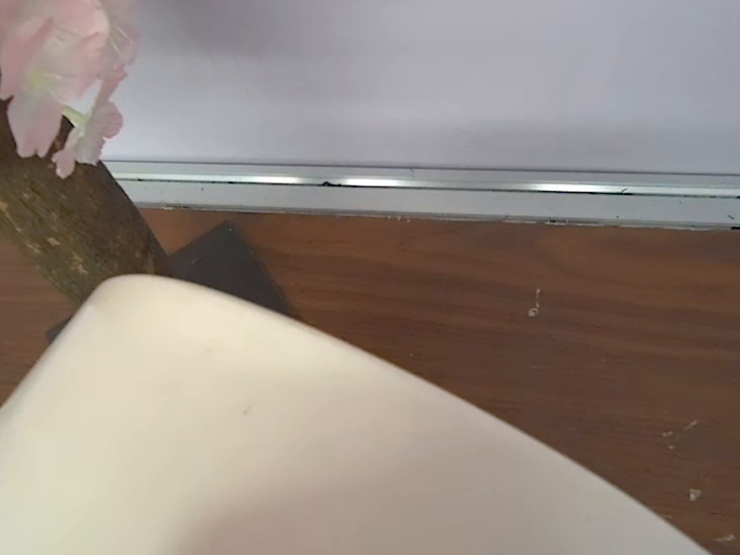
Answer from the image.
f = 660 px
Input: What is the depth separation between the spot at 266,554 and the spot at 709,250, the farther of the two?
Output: 30.5 centimeters
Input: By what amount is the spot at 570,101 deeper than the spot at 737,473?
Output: 6.5 centimeters
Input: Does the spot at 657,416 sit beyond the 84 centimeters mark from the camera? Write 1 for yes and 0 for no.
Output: 0
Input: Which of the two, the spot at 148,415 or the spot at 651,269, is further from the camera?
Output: the spot at 651,269
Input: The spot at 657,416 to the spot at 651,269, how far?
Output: 8.8 centimeters
